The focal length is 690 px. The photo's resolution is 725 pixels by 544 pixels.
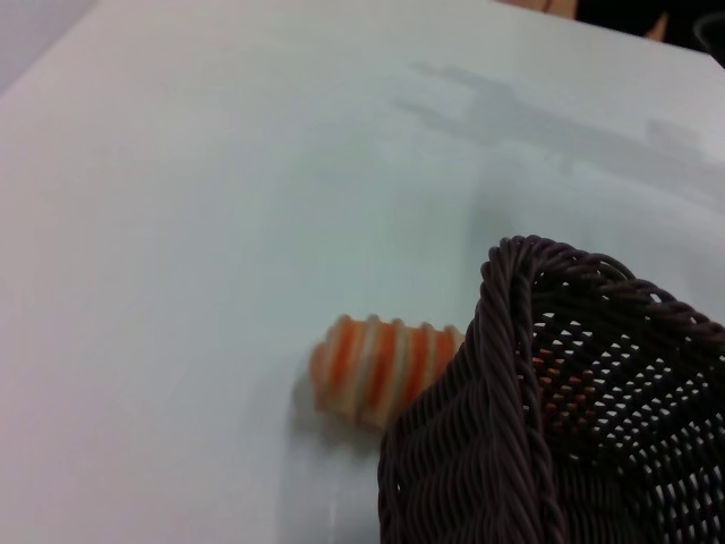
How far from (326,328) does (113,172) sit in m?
0.181

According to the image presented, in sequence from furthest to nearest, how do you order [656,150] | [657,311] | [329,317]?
[656,150]
[329,317]
[657,311]

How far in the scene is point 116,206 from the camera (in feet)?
1.428

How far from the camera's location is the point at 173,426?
345 mm

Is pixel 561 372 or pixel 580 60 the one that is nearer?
pixel 561 372

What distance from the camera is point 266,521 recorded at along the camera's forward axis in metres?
0.320

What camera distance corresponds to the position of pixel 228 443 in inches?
13.50

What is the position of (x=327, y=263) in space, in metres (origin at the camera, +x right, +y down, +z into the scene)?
(-0.017, -0.007, 0.427)

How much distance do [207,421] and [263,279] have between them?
3.83 inches

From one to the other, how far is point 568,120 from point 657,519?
339mm

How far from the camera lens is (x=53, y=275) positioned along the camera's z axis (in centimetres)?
39.5

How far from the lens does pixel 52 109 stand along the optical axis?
487 mm

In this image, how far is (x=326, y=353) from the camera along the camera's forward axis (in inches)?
13.41

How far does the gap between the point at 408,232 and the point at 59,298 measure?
214mm

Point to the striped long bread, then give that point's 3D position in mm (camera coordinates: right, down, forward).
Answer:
(380, 365), at (12, 44, 334)

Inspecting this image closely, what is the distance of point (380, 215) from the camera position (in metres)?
0.461

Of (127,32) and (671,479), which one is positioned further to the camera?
(127,32)

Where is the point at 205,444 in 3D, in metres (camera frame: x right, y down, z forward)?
(-0.073, 0.084, 0.341)
